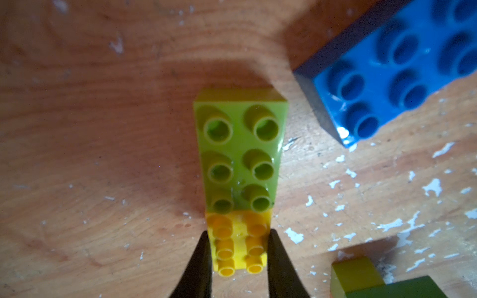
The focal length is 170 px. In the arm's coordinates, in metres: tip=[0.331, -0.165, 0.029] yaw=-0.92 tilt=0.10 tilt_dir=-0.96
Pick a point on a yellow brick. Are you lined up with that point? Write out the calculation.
Yellow brick: at (239, 242)
Going straight down, the gripper lands at: (241, 239)
Offset right in the image ≈ -0.001 m
Offset up in the image ≈ 0.005 m
Image right, in the arm's axes = (cos(yaw), sin(yaw)) = (cos(-0.92), sin(-0.92)) = (0.606, -0.796)
Image up, in the arm's axes = (-sin(yaw), cos(yaw)) = (0.796, 0.606)
Move = offset right · image right + offset up · image up = -0.001 · (0.606, -0.796) + 0.005 · (0.796, 0.606) = (0.003, 0.004) m
New position = tip + move = (0.331, -0.165) + (0.003, 0.004) = (0.334, -0.161) m
Distance to move = √(0.003² + 0.004²) = 0.005 m
Lined up (within 0.02 m)? 0.005 < 0.02, so yes
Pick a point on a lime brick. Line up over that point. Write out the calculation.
Lime brick: at (240, 149)
Going straight down, the gripper lands at: (241, 239)
Offset right in the image ≈ -0.001 m
Offset up in the image ≈ 0.058 m
Image right, in the arm's axes = (cos(yaw), sin(yaw)) = (cos(-0.92), sin(-0.92)) = (0.606, -0.796)
Image up, in the arm's axes = (-sin(yaw), cos(yaw)) = (0.796, 0.606)
Move = offset right · image right + offset up · image up = -0.001 · (0.606, -0.796) + 0.058 · (0.796, 0.606) = (0.046, 0.036) m
New position = tip + move = (0.331, -0.165) + (0.046, 0.036) = (0.377, -0.129) m
Distance to move = √(0.046² + 0.036²) = 0.058 m
Lined up before the move (within 0.02 m)? 0.058 ≥ 0.02, so no
